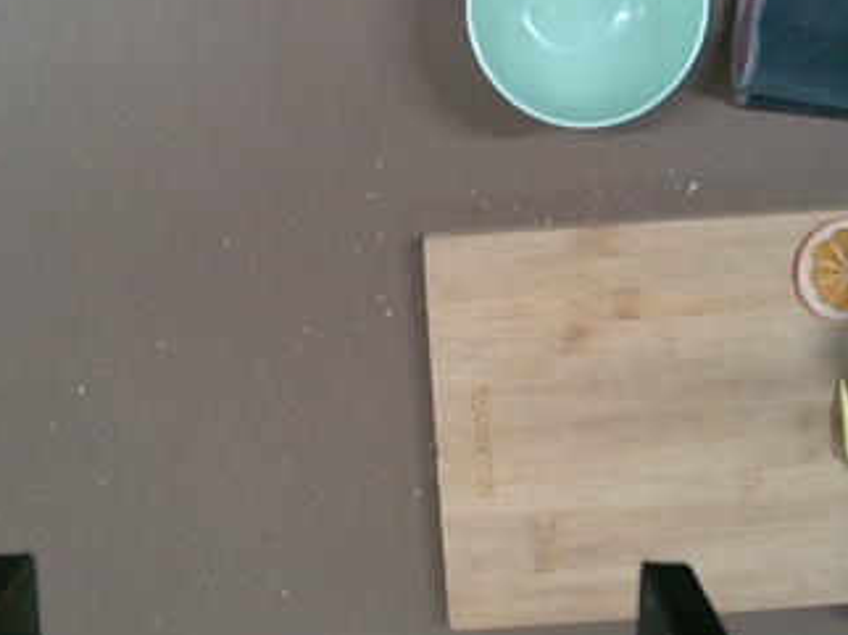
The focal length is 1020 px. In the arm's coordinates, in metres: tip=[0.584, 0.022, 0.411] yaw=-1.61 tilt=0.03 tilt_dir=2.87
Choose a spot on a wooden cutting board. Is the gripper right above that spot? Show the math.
Wooden cutting board: pixel (633, 375)
Spot straight below the gripper: (393, 216)
Error right in the image ≈ 0.134 m
Error up in the image ≈ -0.090 m
Image right, in the arm's axes = (cos(yaw), sin(yaw)) = (cos(-1.61), sin(-1.61)) = (-0.039, -0.999)
Image up, in the arm's axes = (-sin(yaw), cos(yaw)) = (0.999, -0.039)
Move = error right × image right + error up × image up = 0.134 × (-0.039, -0.999) + (-0.090) × (0.999, -0.039) = (-0.095, -0.130) m
Goal = tip + move = (0.584, 0.022) + (-0.095, -0.130) = (0.489, -0.108) m
Length of the move = √((-0.095)² + (-0.130)²) = 0.161 m
Lined up (within 0.02 m)? 0.161 ≥ 0.02, so no
